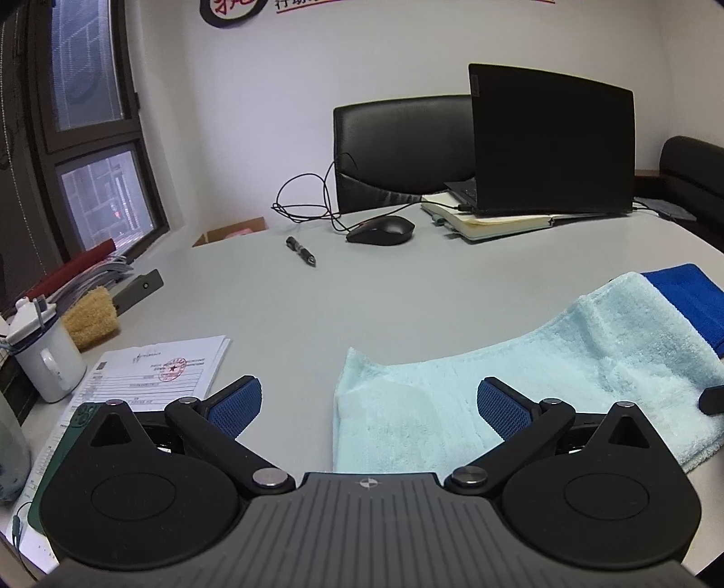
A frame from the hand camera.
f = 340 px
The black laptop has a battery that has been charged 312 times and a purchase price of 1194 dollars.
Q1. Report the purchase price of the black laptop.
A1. The black laptop's purchase price is 1194 dollars.

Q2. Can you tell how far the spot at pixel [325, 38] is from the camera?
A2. Roughly 132 centimetres.

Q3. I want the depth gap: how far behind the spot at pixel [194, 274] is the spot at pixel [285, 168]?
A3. by 112 centimetres

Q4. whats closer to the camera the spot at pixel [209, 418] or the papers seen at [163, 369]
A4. Should be the spot at pixel [209, 418].

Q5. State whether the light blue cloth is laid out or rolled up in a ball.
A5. The light blue cloth is laid out across the table.

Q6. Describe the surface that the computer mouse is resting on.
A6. The mouse is resting on a plain, light grey tabletop.

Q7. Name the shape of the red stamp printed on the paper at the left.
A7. Round

